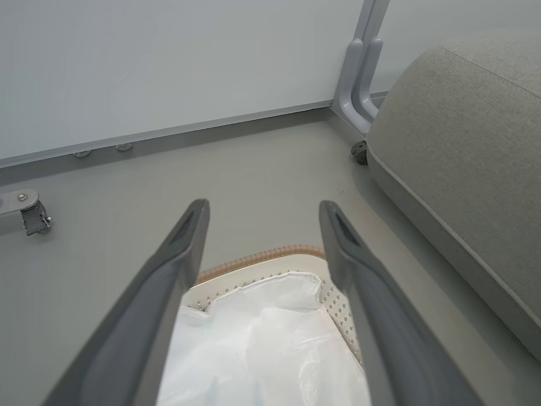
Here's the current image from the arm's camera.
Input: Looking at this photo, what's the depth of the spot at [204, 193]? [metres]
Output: Approx. 0.593 m.
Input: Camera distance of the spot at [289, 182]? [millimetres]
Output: Approx. 642 mm.
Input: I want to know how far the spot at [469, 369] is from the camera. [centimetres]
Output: Approx. 43.2 cm.
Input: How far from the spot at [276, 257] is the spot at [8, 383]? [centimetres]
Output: Approx. 40.9 cm.
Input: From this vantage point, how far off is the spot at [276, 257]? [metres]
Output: Approx. 0.353 m.
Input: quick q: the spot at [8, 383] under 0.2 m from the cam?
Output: No.
